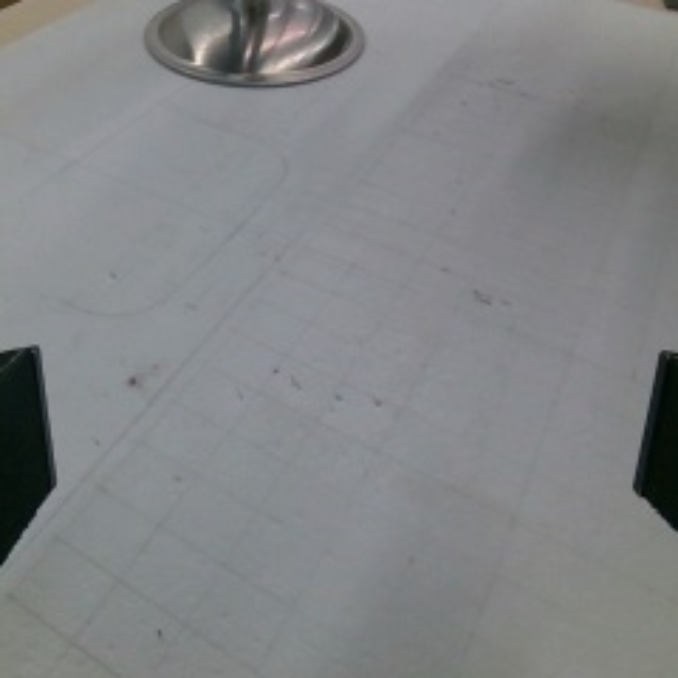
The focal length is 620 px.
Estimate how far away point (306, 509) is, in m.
0.196
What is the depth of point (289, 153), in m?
0.330
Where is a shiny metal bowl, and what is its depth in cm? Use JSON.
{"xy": [250, 43], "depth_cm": 40.1}
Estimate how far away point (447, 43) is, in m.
0.430
